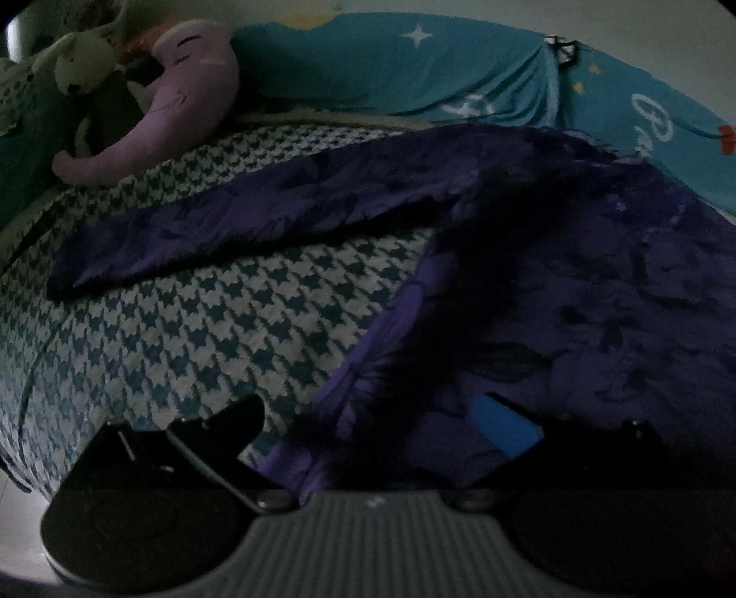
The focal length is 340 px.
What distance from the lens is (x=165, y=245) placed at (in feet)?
0.783

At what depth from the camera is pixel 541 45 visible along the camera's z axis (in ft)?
1.027

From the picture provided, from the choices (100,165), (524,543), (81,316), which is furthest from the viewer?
(100,165)

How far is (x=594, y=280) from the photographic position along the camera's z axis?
0.717ft

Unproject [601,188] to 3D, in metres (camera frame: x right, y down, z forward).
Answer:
(0.231, -0.131, 0.277)

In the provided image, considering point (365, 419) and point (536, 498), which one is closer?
point (536, 498)

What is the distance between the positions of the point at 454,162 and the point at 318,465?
28.7 centimetres

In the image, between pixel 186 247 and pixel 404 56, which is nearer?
pixel 186 247

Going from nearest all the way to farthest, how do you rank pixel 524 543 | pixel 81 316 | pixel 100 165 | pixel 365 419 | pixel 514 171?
pixel 524 543, pixel 365 419, pixel 81 316, pixel 514 171, pixel 100 165

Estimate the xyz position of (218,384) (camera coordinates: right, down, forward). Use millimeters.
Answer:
(-85, 36, 169)

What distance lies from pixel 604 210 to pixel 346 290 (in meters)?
0.262

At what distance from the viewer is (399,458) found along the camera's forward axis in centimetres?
14.0

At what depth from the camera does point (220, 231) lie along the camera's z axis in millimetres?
239

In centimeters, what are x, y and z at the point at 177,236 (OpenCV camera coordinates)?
(-16.5, -6.8, 24.7)

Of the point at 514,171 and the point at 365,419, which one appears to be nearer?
the point at 365,419

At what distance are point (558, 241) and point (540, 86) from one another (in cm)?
27.7

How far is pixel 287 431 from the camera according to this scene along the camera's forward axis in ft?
0.480

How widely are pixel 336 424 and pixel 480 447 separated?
0.066 meters

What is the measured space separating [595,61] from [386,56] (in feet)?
0.980

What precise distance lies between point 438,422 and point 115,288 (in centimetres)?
25.7

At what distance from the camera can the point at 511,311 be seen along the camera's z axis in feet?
0.654

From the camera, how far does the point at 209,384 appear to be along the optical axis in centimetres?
16.9

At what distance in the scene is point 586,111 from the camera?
1.113ft
